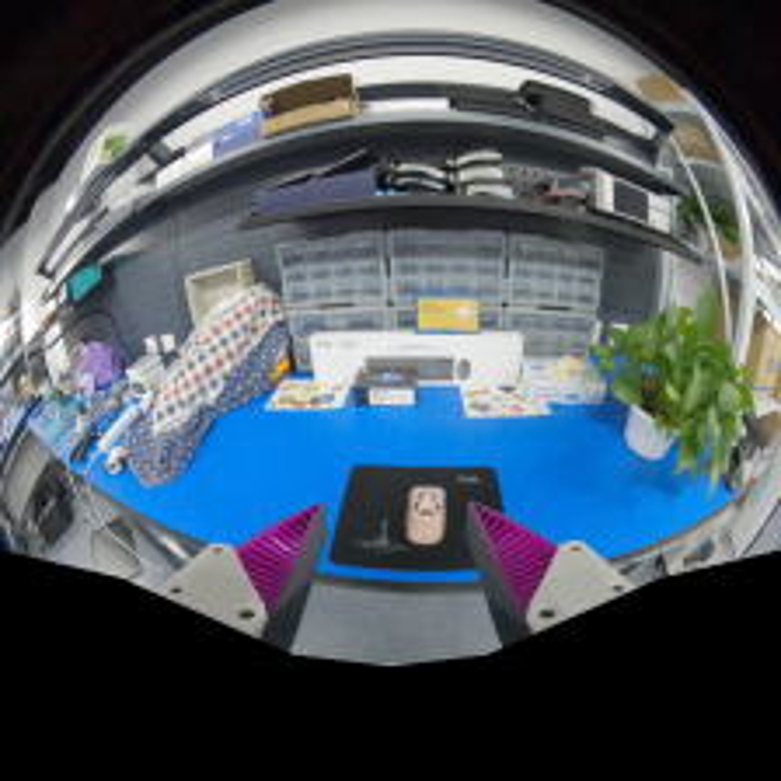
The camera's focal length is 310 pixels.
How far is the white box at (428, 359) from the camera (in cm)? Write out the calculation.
Physical size: about 54.0 cm
Edges: (312, 359), (521, 359)
Size in the image = 521 - 312 = 209 px
Depth = focal length * physical size / size in the image = 310 * 54.0 / 209 = 80.1 cm
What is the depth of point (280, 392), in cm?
80.8
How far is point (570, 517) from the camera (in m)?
0.40
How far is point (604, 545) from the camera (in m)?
0.34
